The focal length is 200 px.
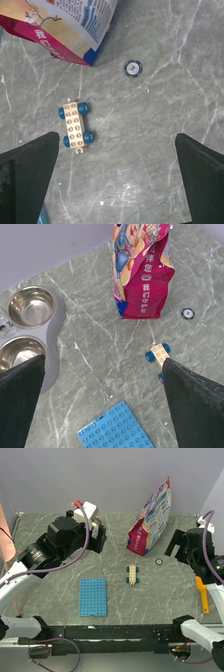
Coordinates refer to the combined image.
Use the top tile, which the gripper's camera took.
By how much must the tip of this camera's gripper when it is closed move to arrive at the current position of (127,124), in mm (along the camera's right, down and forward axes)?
(31, 9, 288)

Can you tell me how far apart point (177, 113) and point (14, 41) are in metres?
0.438

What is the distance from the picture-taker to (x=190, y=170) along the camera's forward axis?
118 mm

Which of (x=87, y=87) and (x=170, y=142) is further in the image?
(x=87, y=87)

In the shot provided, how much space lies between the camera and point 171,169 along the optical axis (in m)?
0.409

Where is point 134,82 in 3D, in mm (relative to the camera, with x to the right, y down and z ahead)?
(49, -64, 437)

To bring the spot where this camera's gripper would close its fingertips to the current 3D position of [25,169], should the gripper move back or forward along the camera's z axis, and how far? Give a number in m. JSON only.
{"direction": "back", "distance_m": 0.046}

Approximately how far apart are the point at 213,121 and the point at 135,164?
0.181m

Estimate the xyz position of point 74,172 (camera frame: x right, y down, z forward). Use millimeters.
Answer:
(-83, 137, 464)

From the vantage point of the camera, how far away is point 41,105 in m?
0.494

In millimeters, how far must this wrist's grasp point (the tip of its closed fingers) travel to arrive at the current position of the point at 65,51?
265

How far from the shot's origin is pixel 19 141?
1.656 feet

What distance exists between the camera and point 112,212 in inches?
17.23

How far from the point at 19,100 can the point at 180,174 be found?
0.411m

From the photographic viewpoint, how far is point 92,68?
464 mm

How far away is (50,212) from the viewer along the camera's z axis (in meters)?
0.476

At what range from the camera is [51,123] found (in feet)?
1.591

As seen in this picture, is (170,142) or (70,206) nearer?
(170,142)

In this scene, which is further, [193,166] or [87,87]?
[87,87]

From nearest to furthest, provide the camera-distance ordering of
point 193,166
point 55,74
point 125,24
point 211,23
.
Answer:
point 193,166 < point 211,23 < point 125,24 < point 55,74

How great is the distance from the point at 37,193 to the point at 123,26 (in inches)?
16.26

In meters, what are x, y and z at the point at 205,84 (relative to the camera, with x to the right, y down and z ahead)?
(0.189, -0.056, 0.399)

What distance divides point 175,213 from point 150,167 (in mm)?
104

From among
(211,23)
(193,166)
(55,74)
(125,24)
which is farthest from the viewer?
(55,74)

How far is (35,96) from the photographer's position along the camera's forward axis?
1.638 ft

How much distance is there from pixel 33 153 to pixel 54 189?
1.336 ft

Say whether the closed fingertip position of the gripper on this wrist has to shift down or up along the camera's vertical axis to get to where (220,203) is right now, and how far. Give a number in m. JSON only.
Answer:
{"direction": "down", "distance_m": 0.019}
